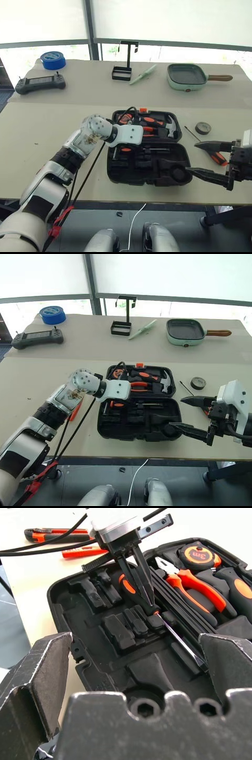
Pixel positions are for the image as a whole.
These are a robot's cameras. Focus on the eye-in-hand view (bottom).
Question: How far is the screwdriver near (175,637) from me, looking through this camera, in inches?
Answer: 9.8 in

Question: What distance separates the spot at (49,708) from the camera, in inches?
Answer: 2.6 in

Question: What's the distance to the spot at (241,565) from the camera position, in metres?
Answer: 0.313 m

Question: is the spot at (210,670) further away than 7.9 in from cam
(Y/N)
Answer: N

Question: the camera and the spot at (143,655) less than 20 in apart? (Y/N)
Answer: Y

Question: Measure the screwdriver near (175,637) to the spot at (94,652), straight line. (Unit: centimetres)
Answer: 9.7 cm

